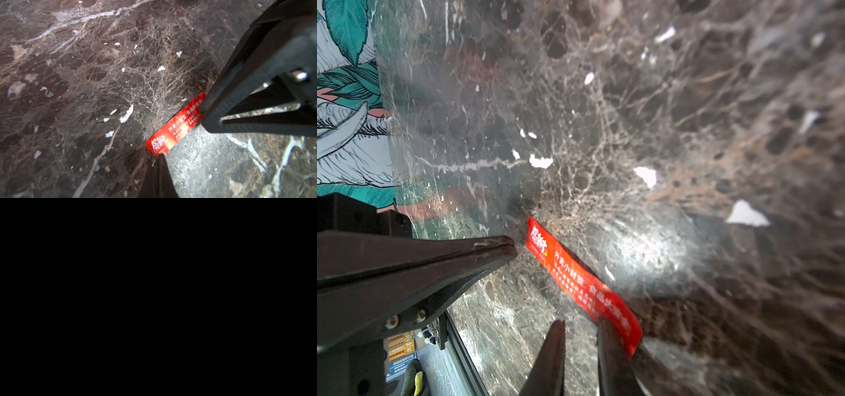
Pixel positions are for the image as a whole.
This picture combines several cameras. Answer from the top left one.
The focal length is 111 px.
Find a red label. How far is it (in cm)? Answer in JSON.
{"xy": [175, 125], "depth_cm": 11.0}
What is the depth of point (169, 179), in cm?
6.6
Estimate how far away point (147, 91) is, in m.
0.115
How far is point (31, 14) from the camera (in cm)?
11.6
